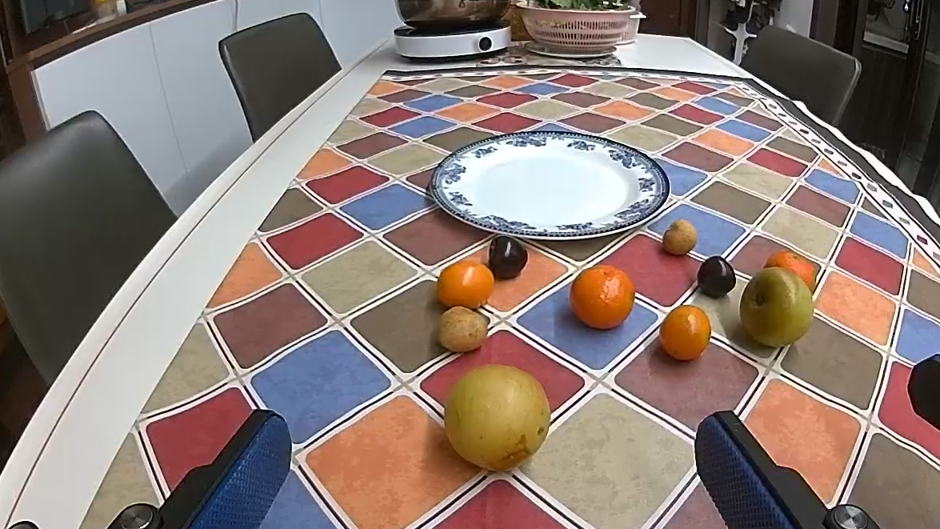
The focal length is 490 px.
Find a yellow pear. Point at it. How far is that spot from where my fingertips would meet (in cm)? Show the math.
Where the fingertips would meet: pixel (492, 403), depth: about 13.1 cm
Yellow pear: pixel (498, 417), depth: about 20.1 cm
Ahead = object depth - fingertip depth = 20.1 - 13.1 = 7.0 cm
Right of the fingertips: about 0.2 cm
Down from the fingertips: about 2.5 cm
Straight-line distance = sqrt(ahead^2 + right^2 + down^2) = sqrt(7.0^2 + 0.2^2 + 2.5^2) = 7.4 cm
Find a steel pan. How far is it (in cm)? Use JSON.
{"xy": [454, 2], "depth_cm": 84.0}
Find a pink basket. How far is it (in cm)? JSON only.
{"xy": [578, 26], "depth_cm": 84.0}
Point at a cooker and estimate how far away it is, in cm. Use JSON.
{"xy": [452, 42], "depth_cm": 87.1}
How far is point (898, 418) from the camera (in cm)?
21.5
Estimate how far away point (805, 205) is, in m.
0.42
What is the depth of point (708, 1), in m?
2.03
